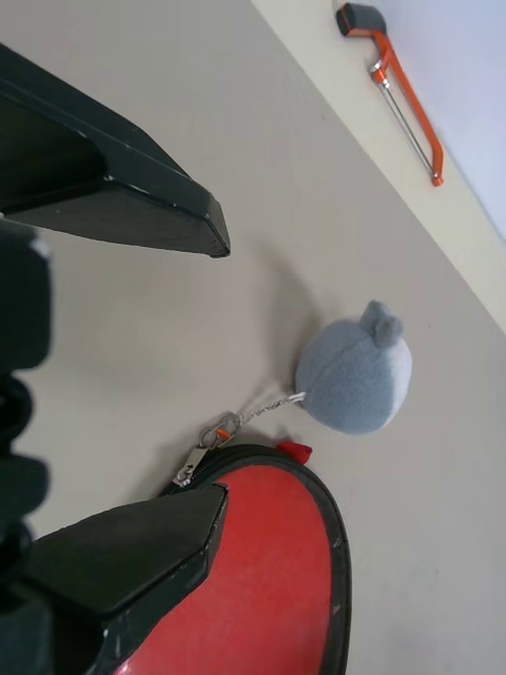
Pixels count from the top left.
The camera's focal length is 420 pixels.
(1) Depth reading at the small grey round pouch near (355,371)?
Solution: 22.6 centimeters.
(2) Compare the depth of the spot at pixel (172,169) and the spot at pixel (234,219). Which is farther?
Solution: The spot at pixel (234,219).
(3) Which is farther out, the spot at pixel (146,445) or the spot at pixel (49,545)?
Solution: The spot at pixel (146,445).
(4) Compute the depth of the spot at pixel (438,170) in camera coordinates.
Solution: 51.3 centimeters.
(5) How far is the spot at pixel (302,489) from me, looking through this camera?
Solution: 24.9 centimeters.
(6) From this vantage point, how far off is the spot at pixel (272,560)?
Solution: 23.0 centimeters.
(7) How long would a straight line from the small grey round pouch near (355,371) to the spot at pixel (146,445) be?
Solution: 11.6 centimeters.
